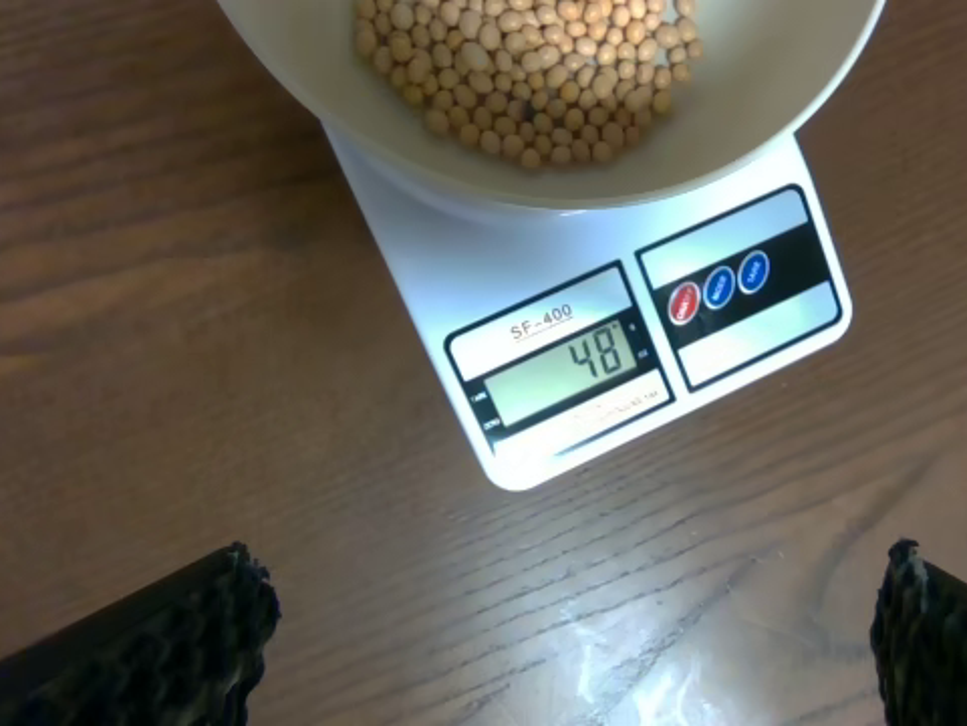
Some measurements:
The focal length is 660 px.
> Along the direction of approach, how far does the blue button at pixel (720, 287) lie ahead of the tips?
0.156 meters
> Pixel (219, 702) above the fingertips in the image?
No
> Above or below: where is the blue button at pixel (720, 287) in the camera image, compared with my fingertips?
Above
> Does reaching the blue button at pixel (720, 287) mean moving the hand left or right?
Right
